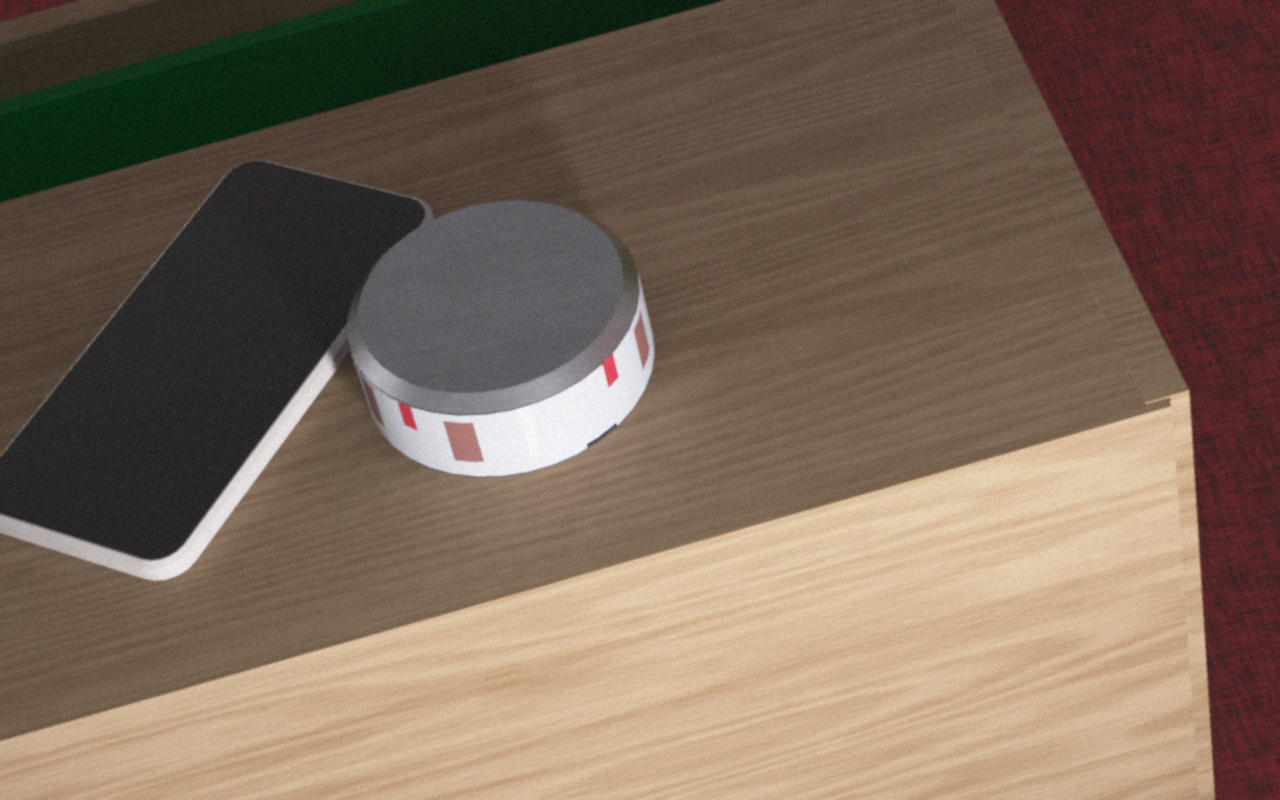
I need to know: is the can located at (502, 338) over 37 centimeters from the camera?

Yep.

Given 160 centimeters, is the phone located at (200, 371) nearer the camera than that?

Yep.

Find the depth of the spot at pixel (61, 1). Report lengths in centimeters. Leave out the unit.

359.4

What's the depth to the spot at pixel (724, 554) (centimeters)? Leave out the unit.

90.8

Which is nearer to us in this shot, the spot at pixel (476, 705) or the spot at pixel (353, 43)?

spot at pixel (476, 705)

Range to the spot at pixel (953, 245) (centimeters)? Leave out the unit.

96.5

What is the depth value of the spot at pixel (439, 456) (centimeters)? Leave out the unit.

92.5

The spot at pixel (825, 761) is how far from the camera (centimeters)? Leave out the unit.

98.3

